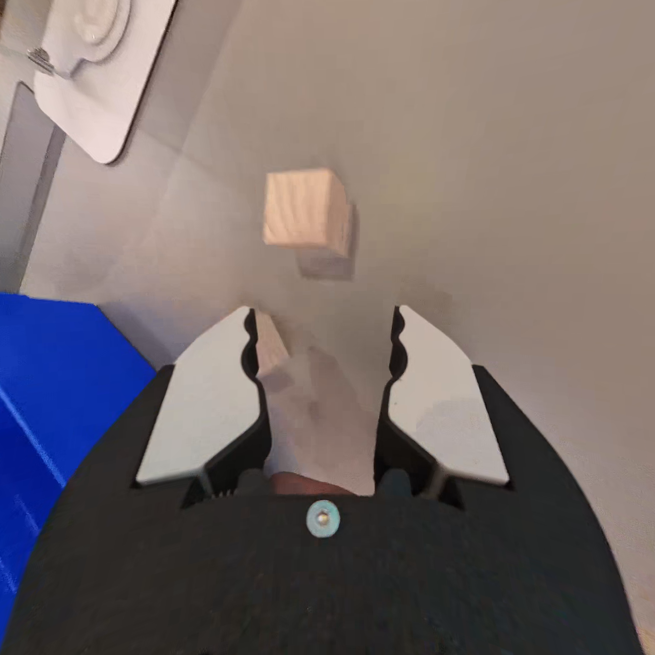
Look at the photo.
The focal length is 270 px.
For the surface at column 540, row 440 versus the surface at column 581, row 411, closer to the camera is the surface at column 540, row 440.
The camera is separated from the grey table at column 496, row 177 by 14.8 centimeters.
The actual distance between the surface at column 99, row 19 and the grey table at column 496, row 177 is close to 36.0 centimeters.
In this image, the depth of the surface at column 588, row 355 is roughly 13.8 centimeters.
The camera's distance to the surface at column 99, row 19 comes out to 24.2 centimeters.
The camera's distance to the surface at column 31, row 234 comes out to 32.9 centimeters.
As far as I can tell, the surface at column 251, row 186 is 20.7 centimeters from the camera.
